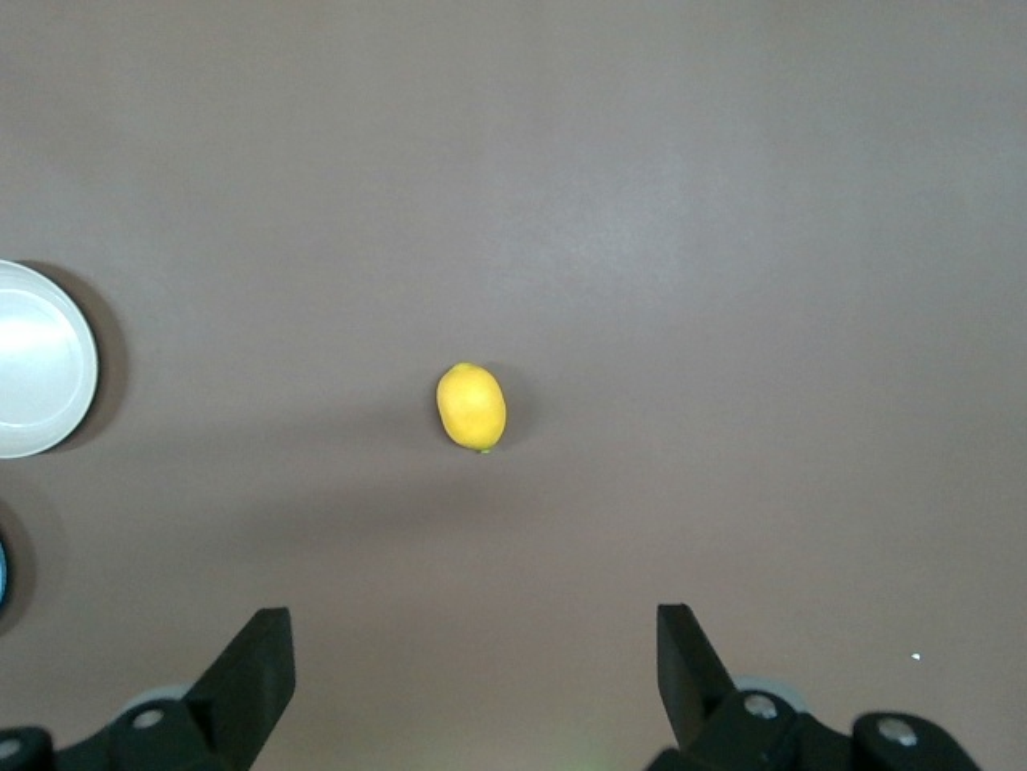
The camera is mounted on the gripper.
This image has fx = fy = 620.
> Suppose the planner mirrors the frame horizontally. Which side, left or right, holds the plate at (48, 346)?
right
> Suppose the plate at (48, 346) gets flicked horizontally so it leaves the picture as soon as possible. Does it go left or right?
left
